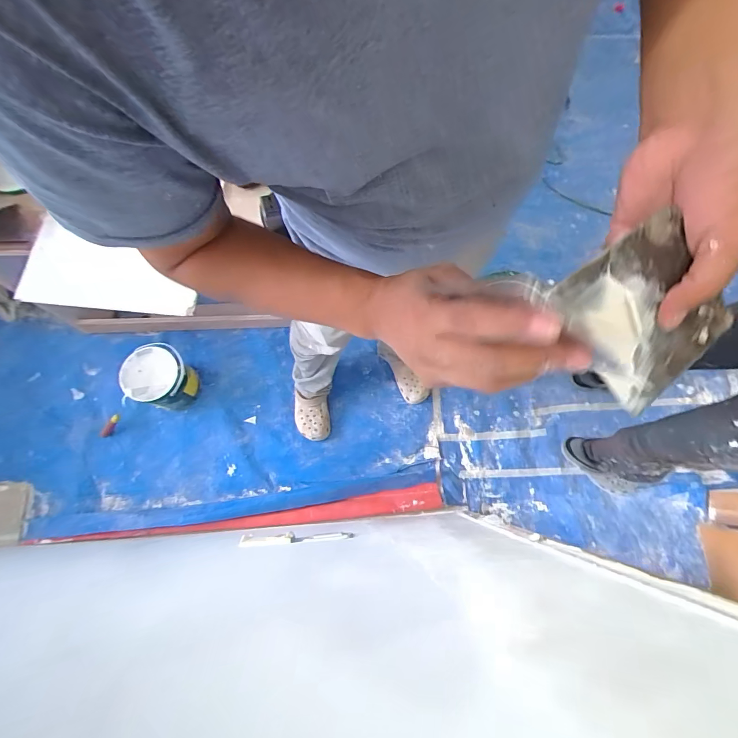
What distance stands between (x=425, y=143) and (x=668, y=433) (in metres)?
0.92

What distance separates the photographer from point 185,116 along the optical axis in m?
0.22

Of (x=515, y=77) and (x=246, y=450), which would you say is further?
(x=246, y=450)

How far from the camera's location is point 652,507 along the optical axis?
1.29m

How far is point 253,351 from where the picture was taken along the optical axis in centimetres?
142.3

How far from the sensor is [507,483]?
4.314 ft

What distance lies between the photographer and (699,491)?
1272 mm

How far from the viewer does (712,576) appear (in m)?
1.20

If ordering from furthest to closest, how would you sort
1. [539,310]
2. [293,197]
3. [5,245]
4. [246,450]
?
[246,450] → [5,245] → [293,197] → [539,310]

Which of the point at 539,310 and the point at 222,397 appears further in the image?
the point at 222,397

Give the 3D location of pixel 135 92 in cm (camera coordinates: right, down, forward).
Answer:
(-12.1, -14.4, 20.0)

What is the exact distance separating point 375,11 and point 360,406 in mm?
1223

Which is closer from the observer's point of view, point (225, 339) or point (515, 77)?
point (515, 77)

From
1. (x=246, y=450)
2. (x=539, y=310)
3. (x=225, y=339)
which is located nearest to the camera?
(x=539, y=310)

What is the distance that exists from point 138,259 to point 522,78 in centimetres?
108.7

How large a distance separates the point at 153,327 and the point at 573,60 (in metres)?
1.59

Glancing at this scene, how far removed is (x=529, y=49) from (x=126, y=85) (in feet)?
0.77

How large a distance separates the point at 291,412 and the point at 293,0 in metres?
1.25

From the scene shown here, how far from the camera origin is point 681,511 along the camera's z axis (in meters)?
1.28

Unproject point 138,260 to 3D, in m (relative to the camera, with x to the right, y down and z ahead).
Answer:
(-0.630, -0.297, 1.049)

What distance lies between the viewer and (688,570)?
121.6 centimetres

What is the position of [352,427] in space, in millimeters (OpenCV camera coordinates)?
(-58, 206, 1348)

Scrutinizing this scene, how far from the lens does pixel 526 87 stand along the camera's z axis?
0.27 m
